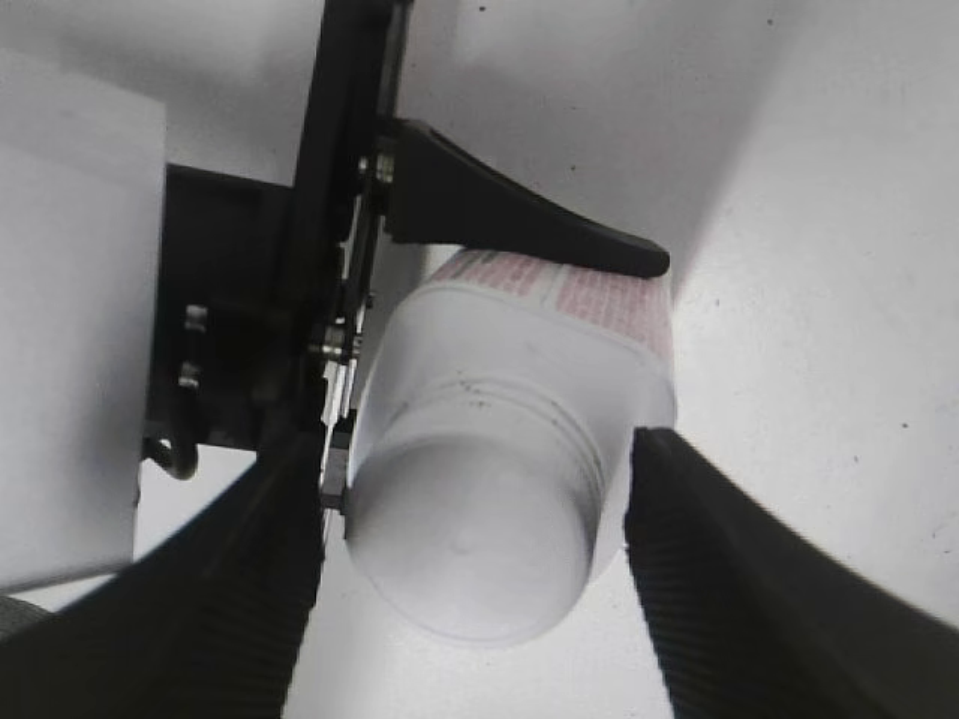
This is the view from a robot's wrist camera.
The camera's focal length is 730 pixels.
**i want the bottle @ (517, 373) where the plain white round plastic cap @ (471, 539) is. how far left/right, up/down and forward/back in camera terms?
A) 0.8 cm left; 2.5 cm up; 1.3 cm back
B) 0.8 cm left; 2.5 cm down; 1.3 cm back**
B

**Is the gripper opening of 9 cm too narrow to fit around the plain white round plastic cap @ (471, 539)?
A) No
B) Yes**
A

